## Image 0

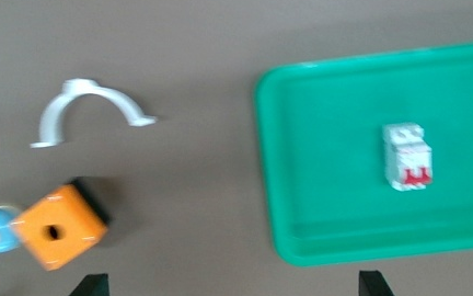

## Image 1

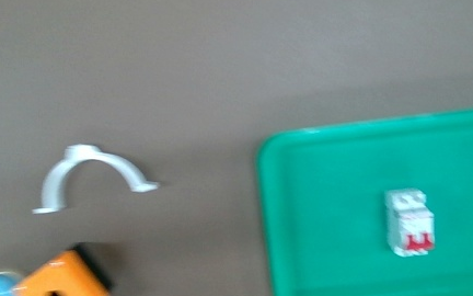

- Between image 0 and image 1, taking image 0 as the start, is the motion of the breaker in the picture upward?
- no
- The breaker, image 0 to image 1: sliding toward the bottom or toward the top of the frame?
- toward the bottom
